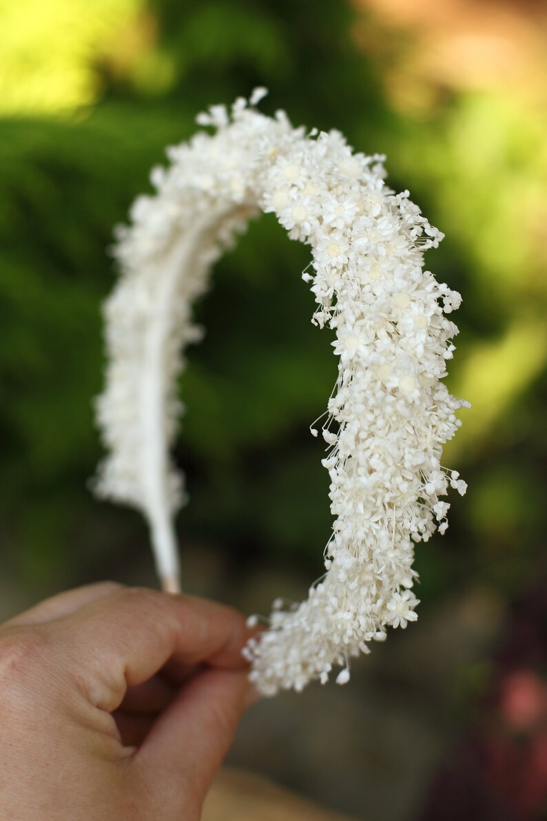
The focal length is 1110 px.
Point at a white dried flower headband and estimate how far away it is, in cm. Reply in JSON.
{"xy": [364, 392], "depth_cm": 27.8}
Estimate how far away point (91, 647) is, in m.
0.304
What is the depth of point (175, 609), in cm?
33.1
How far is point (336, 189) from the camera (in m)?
0.293
